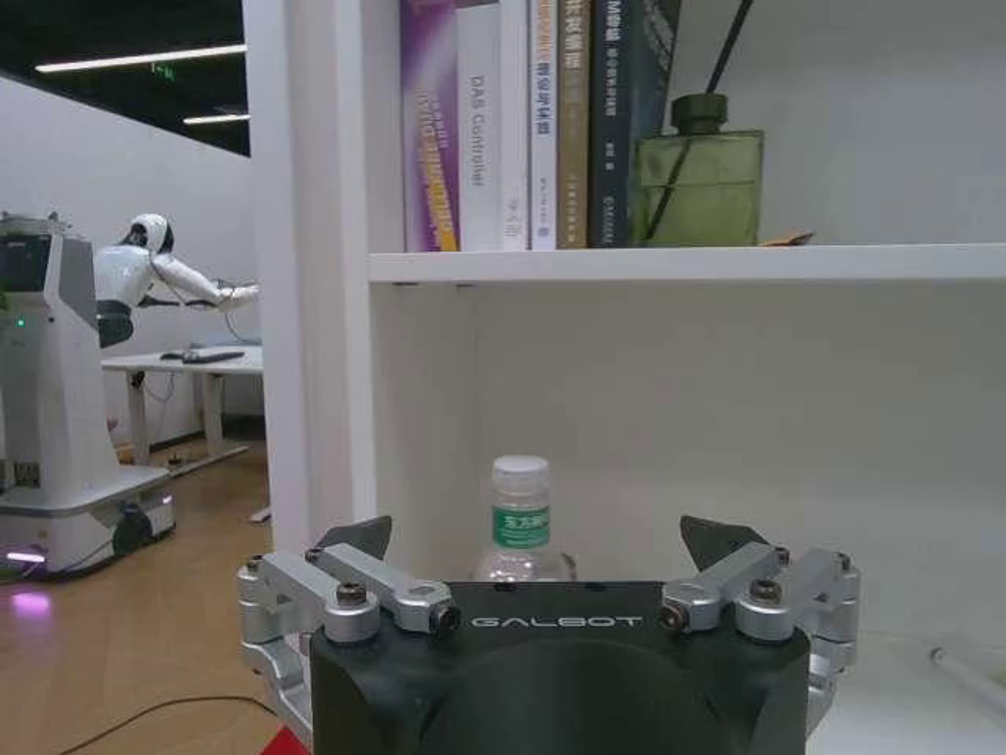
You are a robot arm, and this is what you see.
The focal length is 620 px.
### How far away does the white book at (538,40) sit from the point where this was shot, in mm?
~410 mm

